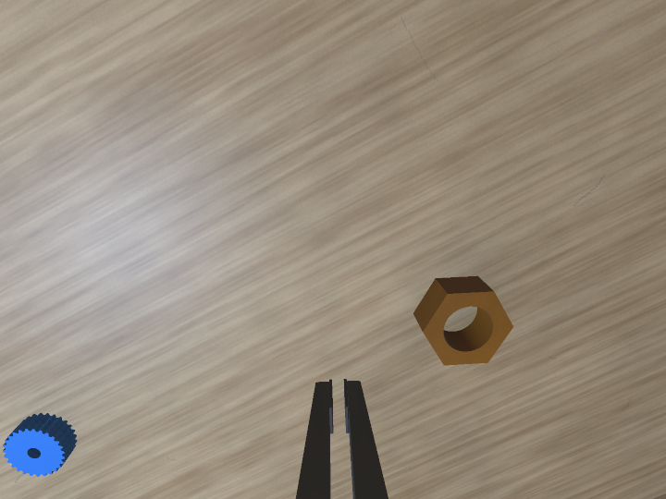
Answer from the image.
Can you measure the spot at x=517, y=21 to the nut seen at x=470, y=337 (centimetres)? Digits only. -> 14.8
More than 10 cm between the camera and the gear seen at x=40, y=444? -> yes
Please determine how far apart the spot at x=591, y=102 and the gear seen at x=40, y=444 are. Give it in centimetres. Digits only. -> 32.1
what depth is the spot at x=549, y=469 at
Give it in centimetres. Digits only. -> 25.9
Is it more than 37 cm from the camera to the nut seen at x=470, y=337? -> no
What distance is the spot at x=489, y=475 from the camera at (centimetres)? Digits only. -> 25.8
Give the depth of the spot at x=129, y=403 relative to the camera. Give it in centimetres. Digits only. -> 23.0
